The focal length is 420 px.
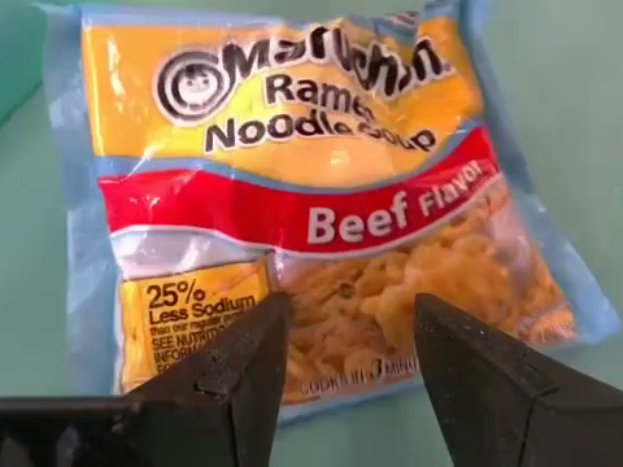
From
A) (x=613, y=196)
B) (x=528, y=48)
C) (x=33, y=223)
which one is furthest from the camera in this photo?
(x=528, y=48)

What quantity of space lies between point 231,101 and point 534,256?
9.5cm

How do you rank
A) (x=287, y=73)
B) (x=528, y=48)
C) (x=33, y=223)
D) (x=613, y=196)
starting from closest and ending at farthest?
(x=287, y=73) → (x=33, y=223) → (x=613, y=196) → (x=528, y=48)

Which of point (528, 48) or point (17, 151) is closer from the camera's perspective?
point (17, 151)

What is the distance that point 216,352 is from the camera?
0.072m

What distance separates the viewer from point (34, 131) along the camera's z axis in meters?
0.153

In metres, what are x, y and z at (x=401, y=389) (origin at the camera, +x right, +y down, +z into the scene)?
(0.027, 0.047, 0.126)

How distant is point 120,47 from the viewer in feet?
0.351

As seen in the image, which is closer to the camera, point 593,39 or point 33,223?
point 33,223

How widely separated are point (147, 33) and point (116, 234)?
0.172 ft

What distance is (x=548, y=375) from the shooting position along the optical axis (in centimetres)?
6.3

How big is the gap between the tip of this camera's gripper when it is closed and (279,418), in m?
0.037

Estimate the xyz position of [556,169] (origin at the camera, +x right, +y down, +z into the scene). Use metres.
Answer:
(0.100, -0.026, 0.170)

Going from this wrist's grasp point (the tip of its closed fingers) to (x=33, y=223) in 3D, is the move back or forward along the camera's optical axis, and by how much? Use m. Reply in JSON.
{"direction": "forward", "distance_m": 0.028}

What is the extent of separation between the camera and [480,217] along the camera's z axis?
0.115m

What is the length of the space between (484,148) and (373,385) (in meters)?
0.074

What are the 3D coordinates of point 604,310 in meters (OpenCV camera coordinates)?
(0.102, 0.027, 0.145)

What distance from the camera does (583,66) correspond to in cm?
20.0

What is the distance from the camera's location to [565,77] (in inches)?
7.68

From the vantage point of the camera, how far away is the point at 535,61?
197 millimetres

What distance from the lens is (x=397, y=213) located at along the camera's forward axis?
0.110 meters

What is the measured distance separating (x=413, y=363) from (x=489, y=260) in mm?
36

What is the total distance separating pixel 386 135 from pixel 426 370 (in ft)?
0.196

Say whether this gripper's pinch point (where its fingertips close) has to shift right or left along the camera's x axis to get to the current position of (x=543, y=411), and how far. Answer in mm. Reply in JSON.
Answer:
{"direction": "right", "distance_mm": 20}

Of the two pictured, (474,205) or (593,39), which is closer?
(474,205)

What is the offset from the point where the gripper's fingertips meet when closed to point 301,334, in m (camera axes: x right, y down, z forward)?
(-0.013, 0.007, 0.002)

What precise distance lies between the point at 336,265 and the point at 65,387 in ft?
0.276
